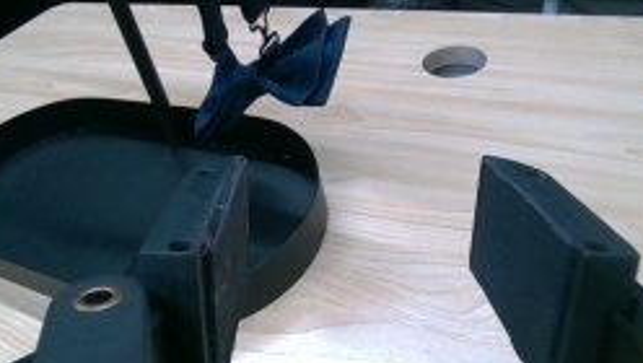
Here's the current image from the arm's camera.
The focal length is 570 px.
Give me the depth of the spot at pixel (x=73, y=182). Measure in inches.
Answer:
That's 16.2 inches.
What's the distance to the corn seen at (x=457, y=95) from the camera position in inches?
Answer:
I don't see the corn anywhere in the frame.
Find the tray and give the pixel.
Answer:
(x=286, y=247)
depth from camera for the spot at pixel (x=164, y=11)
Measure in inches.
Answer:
Somewhere near 25.4 inches.
